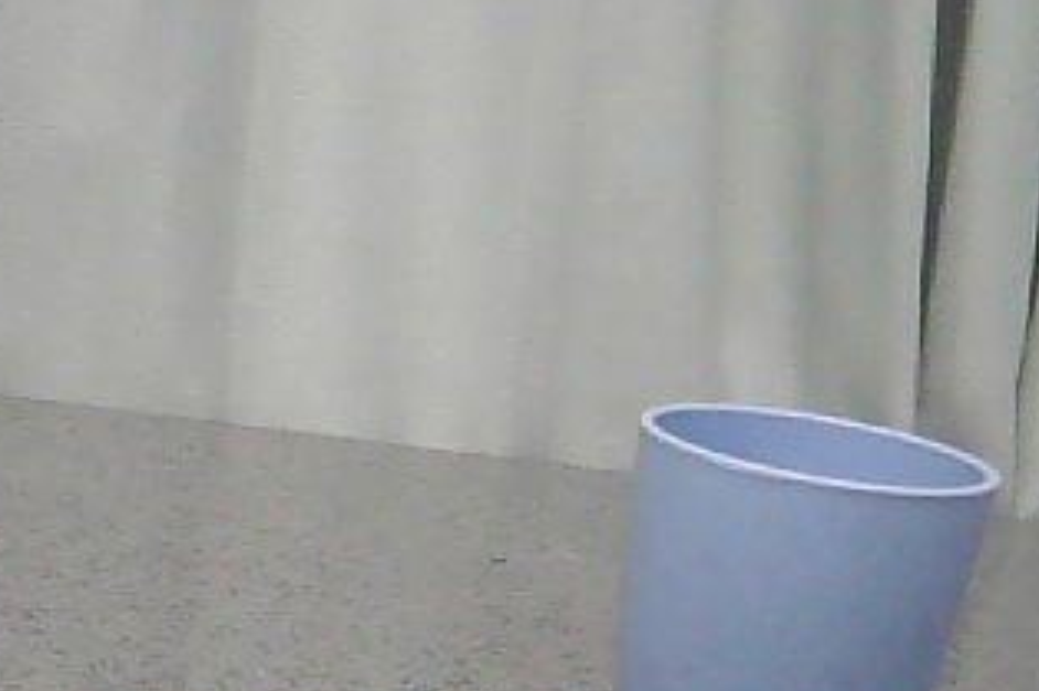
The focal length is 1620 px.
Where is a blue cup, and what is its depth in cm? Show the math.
Pixel: (805, 543)
Edges: (620, 637), (930, 689)
Apparent size = sqrt((930 - 620)^2 + (689 - 637)^2) = 314 px
True size: about 6.7 cm
Distance = focal length * true size / apparent size = 1620 * 6.7 / 314 = 34.6 cm
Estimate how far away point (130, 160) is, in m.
0.747
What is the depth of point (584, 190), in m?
0.759
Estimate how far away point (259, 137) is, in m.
0.747
